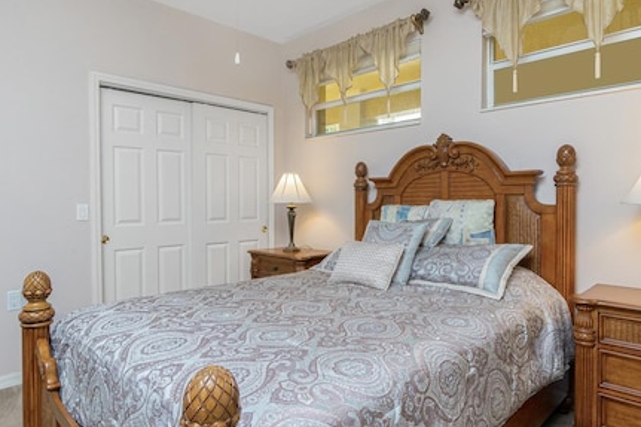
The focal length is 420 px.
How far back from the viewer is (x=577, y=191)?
7.69ft

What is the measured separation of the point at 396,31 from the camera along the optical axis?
3.22 metres

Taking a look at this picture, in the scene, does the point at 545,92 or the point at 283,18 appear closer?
the point at 545,92

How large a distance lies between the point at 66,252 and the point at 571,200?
336cm

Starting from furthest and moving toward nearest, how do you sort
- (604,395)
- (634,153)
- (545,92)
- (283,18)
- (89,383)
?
(283,18) > (545,92) > (634,153) > (604,395) > (89,383)

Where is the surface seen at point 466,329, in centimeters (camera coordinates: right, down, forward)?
(55, 43, 154)

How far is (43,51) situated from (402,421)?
3322 millimetres

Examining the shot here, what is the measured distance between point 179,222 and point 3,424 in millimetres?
1777

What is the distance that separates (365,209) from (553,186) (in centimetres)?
144

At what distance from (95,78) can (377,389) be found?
3169 millimetres

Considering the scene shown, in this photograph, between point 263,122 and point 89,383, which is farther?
point 263,122

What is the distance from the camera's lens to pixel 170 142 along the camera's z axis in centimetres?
371

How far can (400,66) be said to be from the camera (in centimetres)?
334

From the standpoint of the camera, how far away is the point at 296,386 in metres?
1.06

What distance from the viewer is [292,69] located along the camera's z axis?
429cm

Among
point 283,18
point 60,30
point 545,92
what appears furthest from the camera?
point 283,18

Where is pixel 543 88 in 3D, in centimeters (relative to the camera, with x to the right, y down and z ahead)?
(141, -78, 256)

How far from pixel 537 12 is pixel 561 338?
193 centimetres

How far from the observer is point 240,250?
13.6ft

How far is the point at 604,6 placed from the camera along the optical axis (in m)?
2.20

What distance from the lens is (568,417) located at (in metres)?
2.23

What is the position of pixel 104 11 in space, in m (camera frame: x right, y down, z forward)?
(-1.60, -1.51, 3.30)

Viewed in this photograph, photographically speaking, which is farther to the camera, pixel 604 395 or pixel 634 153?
pixel 634 153
